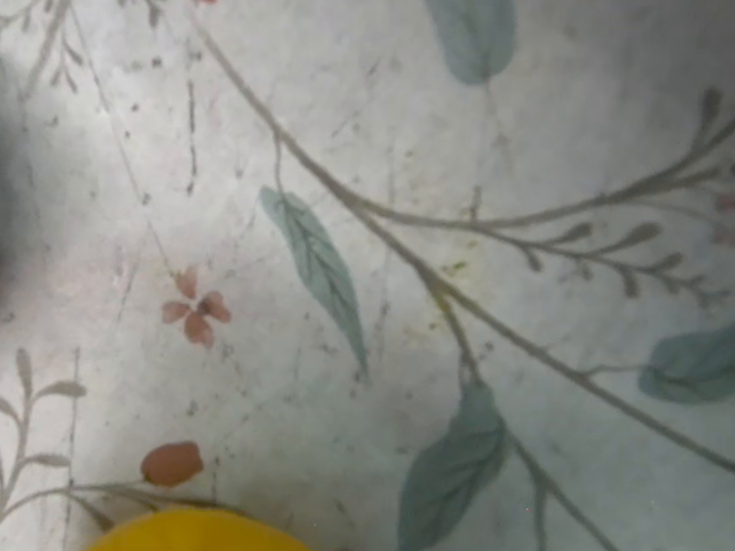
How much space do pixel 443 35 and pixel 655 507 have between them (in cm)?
7.3

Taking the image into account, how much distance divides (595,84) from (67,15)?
0.073 metres

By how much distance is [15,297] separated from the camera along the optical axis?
8.6 cm

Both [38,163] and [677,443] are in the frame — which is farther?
[677,443]

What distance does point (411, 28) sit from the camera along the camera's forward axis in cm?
8.5

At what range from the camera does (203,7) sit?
0.264ft

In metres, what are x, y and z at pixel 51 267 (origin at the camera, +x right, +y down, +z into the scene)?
(-0.050, -0.001, 0.086)

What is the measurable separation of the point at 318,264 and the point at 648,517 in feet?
0.204

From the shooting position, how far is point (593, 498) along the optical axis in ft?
0.341

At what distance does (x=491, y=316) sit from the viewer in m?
0.095

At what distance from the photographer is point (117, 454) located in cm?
9.4

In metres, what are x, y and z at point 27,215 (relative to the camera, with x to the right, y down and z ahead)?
(-0.053, -0.009, 0.083)

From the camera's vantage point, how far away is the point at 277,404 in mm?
95

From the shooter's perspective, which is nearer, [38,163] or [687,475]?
[38,163]

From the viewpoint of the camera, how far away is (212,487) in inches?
3.82

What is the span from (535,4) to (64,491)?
10.0 cm

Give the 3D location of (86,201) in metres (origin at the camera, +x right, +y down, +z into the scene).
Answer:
(-0.043, -0.011, 0.084)

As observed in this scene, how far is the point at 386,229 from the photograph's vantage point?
0.091 meters

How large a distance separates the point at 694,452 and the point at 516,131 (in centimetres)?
5.2

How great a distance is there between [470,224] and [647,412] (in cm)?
3.7
